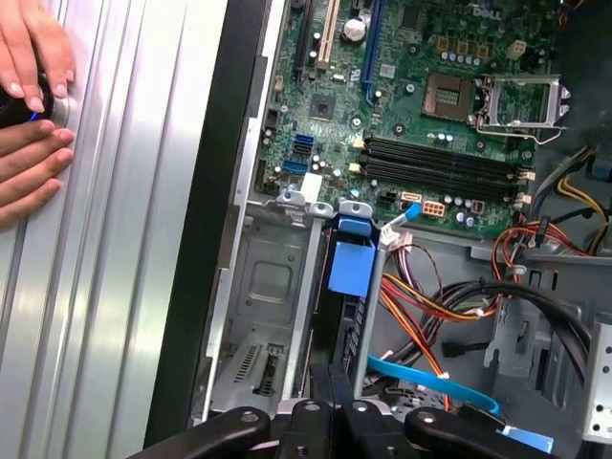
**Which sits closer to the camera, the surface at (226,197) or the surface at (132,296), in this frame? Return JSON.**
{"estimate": "surface at (226,197)"}

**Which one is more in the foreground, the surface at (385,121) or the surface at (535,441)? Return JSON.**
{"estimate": "surface at (535,441)"}

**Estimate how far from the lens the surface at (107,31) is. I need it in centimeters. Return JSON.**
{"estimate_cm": 36.0}

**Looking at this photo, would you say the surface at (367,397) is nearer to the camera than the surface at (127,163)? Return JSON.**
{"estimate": true}

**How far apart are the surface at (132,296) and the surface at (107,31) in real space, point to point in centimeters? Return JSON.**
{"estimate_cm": 25.6}

